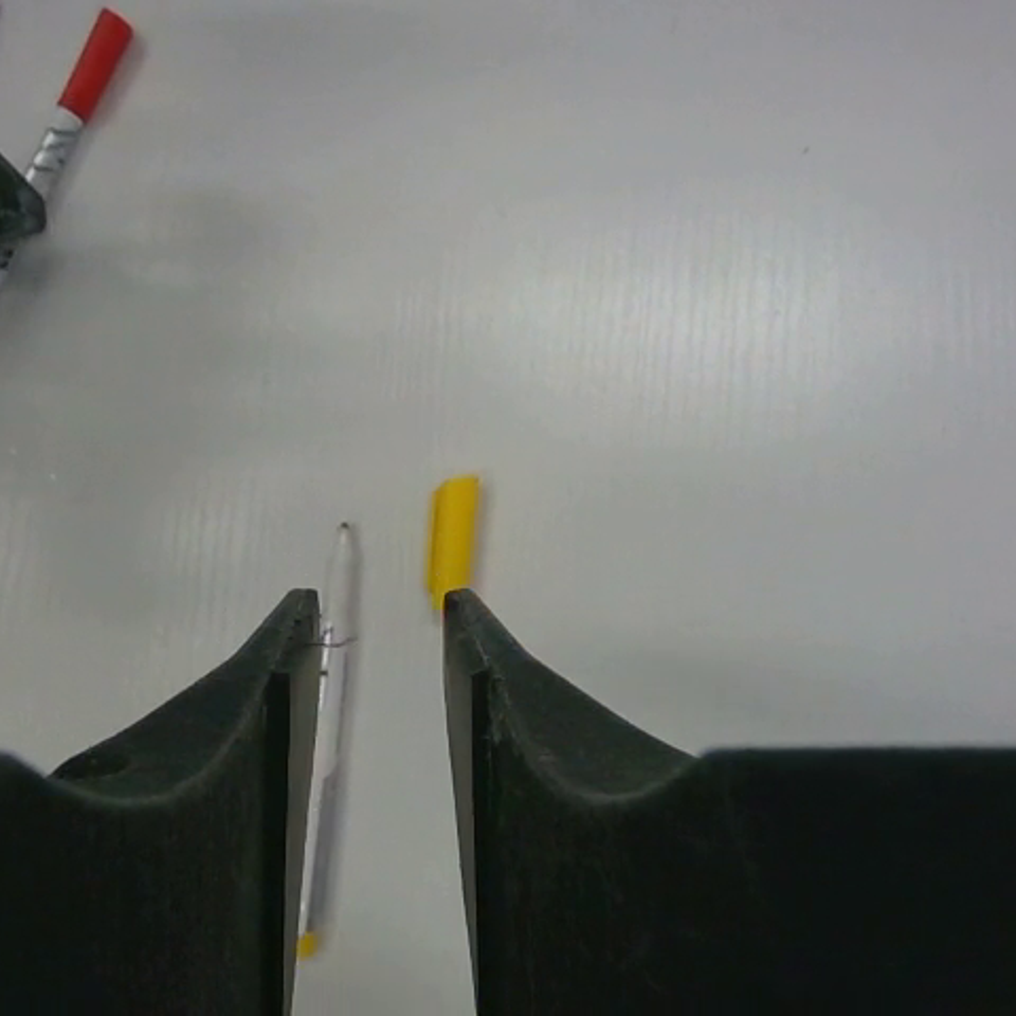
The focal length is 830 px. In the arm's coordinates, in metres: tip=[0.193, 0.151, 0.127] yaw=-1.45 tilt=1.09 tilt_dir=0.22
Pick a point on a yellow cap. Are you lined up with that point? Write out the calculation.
Yellow cap: pixel (451, 536)
Where the gripper would land if lowered vertically: (450, 635)
Error right in the picture ≈ 0.002 m
Error up in the picture ≈ 0.029 m
Picture right, in the arm's axes = (cos(yaw), sin(yaw)) = (cos(-1.45), sin(-1.45)) = (0.121, -0.993)
Picture up, in the arm's axes = (-sin(yaw), cos(yaw)) = (0.993, 0.121)
Move = error right × picture right + error up × picture up = 0.002 × (0.121, -0.993) + 0.029 × (0.993, 0.121) = (0.029, 0.002) m
New position = tip + move = (0.193, 0.151) + (0.029, 0.002) = (0.222, 0.153) m
Distance to move = √(0.029² + 0.002²) = 0.029 m
Lined up (within 0.02 m)? 0.029 ≥ 0.02, so no
